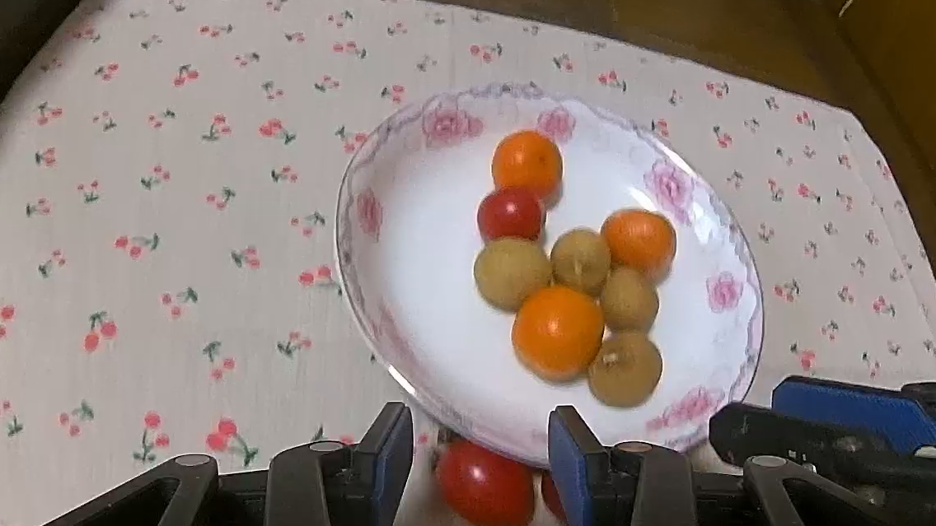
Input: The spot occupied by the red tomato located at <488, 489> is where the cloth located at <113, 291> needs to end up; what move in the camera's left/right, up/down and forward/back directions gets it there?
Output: 14.8 cm to the right, 6.3 cm down and 2.1 cm back
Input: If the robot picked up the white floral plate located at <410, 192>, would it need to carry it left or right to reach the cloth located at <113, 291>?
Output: Left
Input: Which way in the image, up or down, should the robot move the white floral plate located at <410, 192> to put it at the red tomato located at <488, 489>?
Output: Down
